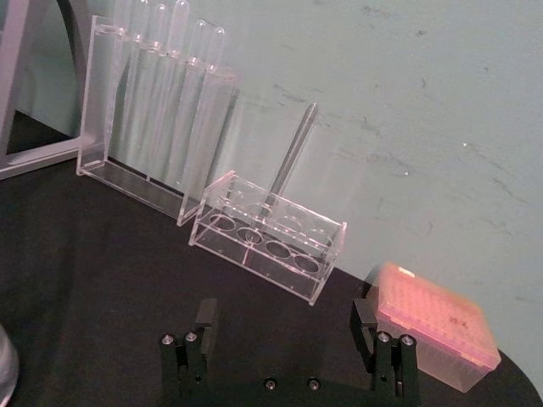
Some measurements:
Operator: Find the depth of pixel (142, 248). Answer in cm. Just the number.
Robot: 34.8
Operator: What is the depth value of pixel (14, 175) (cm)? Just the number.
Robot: 37.5
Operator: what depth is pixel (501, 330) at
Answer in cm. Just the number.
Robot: 40.6
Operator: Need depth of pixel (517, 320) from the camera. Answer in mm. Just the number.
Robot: 395
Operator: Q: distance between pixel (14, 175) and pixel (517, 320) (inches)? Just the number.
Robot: 24.0
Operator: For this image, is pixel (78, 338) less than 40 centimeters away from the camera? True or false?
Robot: true
